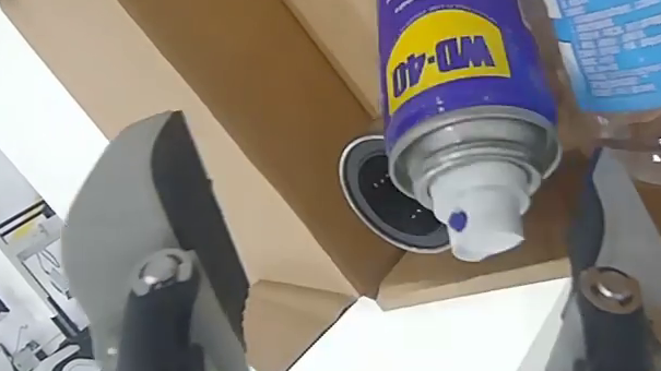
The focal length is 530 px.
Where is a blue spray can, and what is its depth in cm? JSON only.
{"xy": [467, 96], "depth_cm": 12.6}
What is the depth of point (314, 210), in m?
0.239
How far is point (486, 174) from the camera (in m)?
0.125
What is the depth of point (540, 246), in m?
0.175
